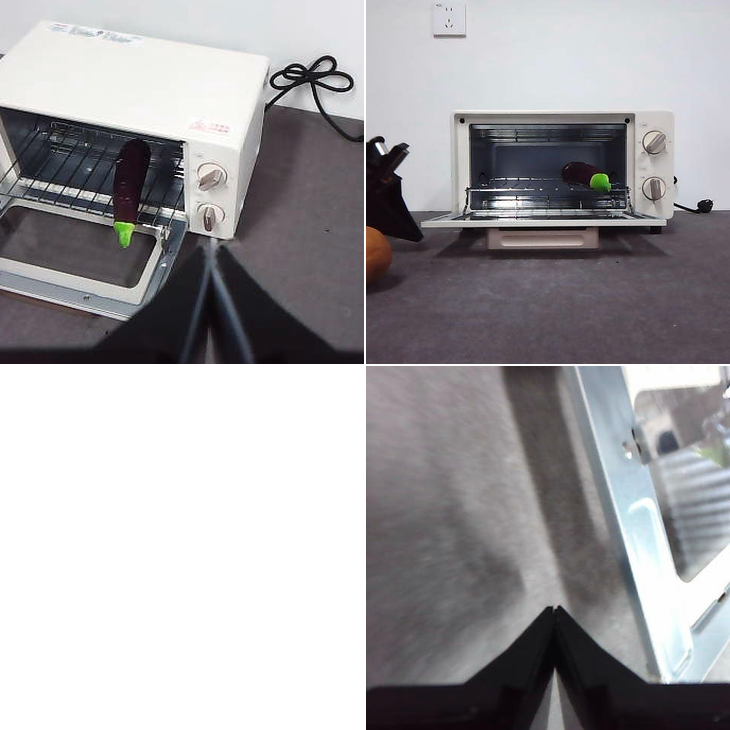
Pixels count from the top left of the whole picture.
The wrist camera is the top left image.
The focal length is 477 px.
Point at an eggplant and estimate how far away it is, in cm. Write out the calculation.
Position in the image: (129, 182)
Edge pixels: (113, 189), (141, 195)
Size in the image = sqrt((141 - 113)^2 + (195 - 189)^2) = 29 px
Actual size: about 3.7 cm
Distance from the camera = focal length * actual size / size in the image = 477 * 3.7 / 29 = 60.9 cm
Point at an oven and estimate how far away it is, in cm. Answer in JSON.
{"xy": [129, 70], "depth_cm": 65.8}
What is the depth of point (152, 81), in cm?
64.0
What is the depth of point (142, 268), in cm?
66.9
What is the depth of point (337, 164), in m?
0.84
